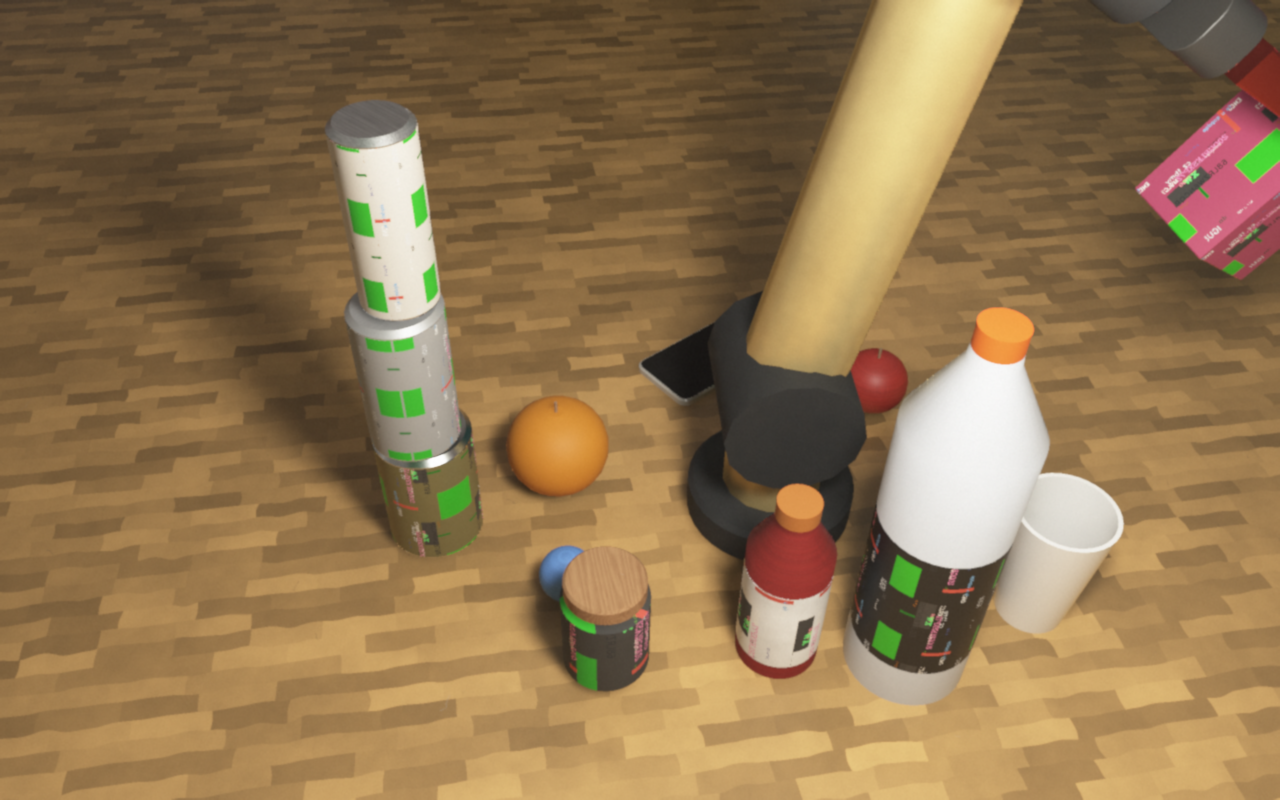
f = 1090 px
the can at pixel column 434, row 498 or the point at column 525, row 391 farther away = point at column 525, row 391
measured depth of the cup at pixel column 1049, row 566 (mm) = 756
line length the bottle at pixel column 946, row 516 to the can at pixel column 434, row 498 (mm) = 375
